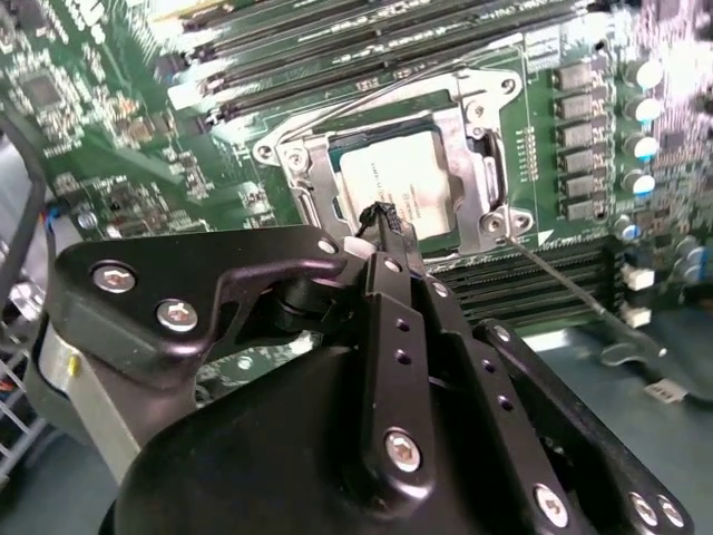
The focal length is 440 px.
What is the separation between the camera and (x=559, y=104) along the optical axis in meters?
0.158

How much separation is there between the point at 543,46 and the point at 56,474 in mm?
295

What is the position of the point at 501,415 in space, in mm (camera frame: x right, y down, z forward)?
(27, 28, 82)

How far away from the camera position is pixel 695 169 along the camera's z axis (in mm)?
173

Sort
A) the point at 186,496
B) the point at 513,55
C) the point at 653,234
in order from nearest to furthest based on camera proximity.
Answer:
the point at 186,496 → the point at 513,55 → the point at 653,234

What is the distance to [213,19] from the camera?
5.81 inches

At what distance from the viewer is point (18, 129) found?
16.9 centimetres

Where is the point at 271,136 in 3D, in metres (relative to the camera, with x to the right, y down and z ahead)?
(-0.033, -0.050, 0.172)

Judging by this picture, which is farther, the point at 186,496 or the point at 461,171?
the point at 461,171

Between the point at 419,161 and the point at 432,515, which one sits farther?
the point at 419,161

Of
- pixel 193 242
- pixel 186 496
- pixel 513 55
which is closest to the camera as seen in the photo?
pixel 186 496

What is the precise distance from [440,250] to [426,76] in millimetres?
71

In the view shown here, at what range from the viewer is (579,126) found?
0.523 ft

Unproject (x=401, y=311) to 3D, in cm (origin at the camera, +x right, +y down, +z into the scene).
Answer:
(1.1, 1.1, 10.1)

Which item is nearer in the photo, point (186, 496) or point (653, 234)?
point (186, 496)

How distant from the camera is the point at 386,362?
0.266 ft

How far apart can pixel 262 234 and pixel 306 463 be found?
0.190ft

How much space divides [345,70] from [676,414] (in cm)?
18.1

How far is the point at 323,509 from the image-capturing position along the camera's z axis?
0.060m

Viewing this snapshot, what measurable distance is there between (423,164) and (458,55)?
0.039 m

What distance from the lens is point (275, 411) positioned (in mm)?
71

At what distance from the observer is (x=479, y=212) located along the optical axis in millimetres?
179

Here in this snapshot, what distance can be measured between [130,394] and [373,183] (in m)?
0.123
